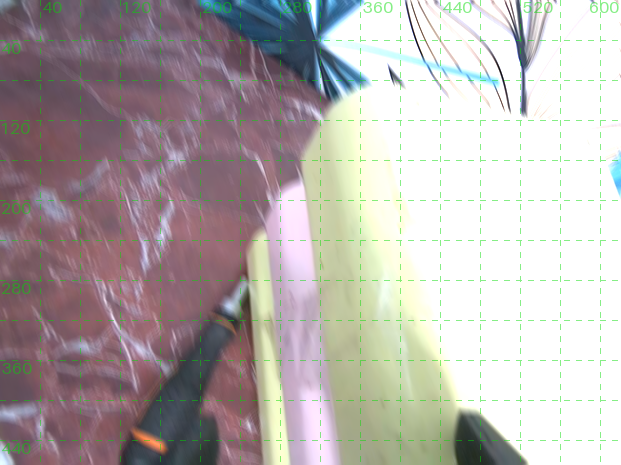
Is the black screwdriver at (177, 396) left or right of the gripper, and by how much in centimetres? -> Best guess: 11.7 centimetres left.
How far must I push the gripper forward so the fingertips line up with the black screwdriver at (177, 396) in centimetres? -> About 10.2 centimetres, forward only.
